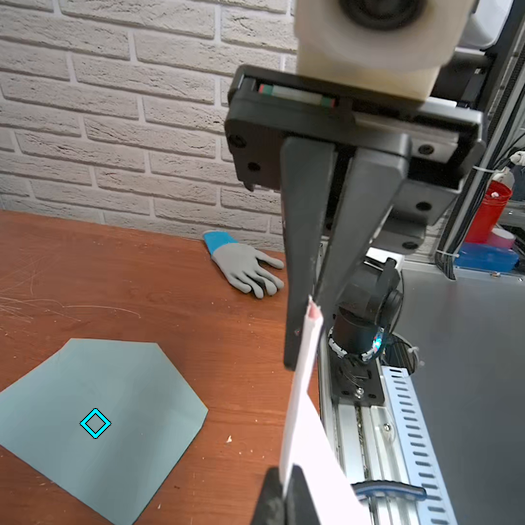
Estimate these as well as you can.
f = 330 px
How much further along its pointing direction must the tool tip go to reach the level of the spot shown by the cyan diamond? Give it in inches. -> 8.1
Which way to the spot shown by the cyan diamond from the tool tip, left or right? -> left
